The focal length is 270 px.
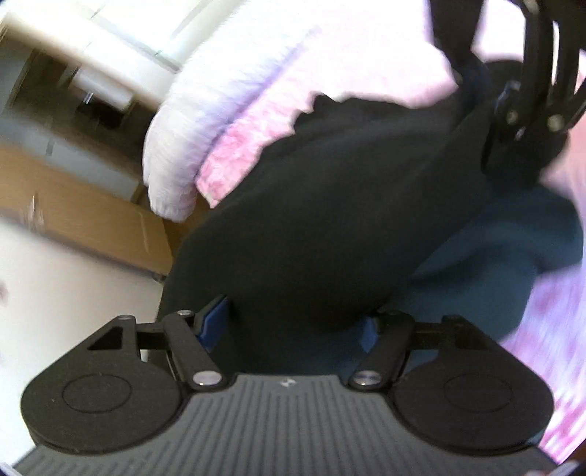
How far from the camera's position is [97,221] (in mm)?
1334

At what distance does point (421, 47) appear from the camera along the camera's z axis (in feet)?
1.035

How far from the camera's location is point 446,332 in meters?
0.080

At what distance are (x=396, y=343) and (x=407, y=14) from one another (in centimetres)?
57.4

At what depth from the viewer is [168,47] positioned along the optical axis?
1369 mm

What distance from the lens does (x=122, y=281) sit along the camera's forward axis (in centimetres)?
122.0

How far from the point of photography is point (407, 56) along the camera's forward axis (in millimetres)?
329

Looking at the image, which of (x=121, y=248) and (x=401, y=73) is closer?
(x=401, y=73)

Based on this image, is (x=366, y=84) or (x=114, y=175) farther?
(x=114, y=175)

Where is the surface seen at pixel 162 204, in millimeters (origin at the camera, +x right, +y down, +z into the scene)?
(-319, -75, 628)

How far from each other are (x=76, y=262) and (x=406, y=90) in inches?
57.80

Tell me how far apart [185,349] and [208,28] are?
2.047m

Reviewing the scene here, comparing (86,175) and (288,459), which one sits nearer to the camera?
(288,459)

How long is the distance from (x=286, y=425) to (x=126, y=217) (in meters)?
1.956

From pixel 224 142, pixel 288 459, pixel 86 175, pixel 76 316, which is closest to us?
pixel 288 459

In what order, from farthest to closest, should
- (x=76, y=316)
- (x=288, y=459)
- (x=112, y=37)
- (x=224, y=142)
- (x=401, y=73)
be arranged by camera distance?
(x=112, y=37) > (x=76, y=316) > (x=224, y=142) > (x=401, y=73) > (x=288, y=459)

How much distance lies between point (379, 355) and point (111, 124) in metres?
3.230

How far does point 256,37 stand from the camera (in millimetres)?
539

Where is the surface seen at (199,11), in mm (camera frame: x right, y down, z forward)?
(-618, -1509, 1310)

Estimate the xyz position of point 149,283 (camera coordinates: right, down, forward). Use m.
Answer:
(-0.794, 0.273, 1.377)

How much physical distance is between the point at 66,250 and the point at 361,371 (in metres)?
1.531

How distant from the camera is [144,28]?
119.6cm

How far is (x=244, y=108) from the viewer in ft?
1.926
